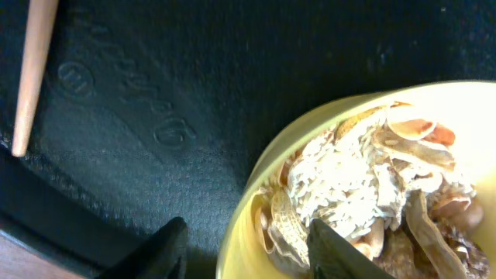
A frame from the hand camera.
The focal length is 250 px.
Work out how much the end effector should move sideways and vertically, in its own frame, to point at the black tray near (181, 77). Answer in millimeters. Shift 26 mm to the left and 52 mm up.
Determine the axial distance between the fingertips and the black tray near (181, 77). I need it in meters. About 0.03 m, forward only.
